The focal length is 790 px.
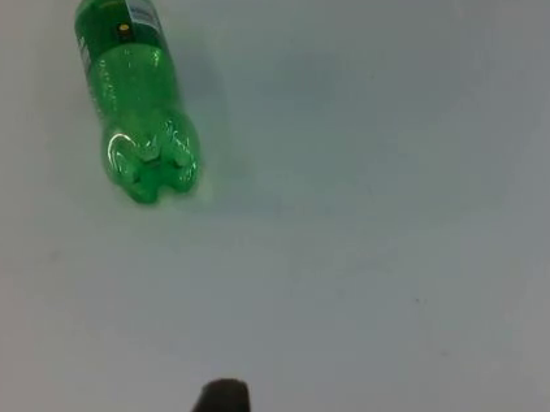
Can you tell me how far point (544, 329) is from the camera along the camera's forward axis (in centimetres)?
44.6

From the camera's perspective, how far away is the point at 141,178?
49.4 centimetres

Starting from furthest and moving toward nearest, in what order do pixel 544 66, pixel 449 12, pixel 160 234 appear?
pixel 449 12 > pixel 544 66 > pixel 160 234

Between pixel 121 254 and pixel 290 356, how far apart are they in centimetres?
12.8

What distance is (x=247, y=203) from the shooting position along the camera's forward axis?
51.4 cm

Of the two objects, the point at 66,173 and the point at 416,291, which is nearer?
the point at 416,291

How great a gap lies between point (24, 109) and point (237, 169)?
0.17 m

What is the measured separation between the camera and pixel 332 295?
1.526 feet

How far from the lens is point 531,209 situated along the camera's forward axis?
50.2 centimetres

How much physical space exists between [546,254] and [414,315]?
0.307 ft

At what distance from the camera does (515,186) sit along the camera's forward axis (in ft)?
1.69

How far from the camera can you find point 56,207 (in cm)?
51.8

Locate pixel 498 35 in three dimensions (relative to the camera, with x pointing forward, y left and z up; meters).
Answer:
(0.614, -0.172, 0.131)

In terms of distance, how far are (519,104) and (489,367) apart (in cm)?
21.5

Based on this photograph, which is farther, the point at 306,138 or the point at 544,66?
the point at 544,66

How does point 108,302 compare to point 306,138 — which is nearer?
point 108,302

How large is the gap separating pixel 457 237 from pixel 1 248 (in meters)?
0.28

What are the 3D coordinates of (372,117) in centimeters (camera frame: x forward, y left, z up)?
(56.2, -6.9, 6.3)

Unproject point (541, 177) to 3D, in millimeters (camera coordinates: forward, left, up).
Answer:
(520, -174, 19)

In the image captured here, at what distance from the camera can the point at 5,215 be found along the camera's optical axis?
0.52 m

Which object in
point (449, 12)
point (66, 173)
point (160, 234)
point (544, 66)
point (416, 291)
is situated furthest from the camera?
point (449, 12)

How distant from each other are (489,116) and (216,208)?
20.4 cm

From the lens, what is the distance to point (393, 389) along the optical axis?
425 mm
